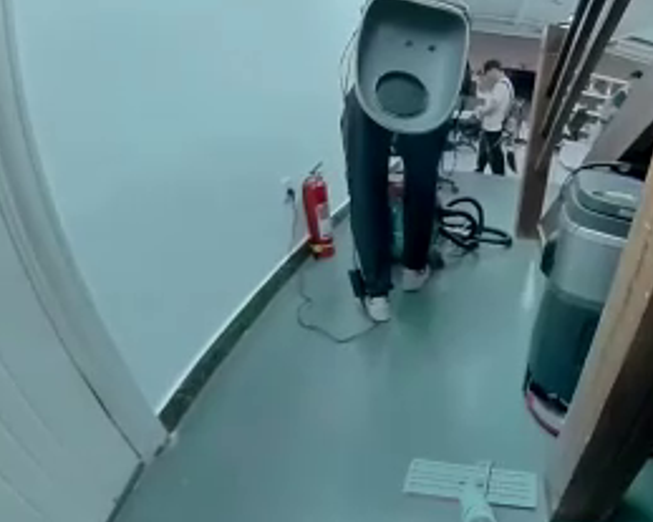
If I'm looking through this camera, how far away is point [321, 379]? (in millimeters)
Around 1568 millimeters
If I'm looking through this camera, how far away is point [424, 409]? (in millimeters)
Around 1293 millimeters
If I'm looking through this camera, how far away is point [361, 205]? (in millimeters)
Around 1782 millimeters
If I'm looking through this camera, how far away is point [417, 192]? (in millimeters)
Around 1888 millimeters
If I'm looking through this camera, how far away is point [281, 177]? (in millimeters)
Around 2303 millimeters
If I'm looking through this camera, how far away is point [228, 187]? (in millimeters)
Around 1885 millimeters
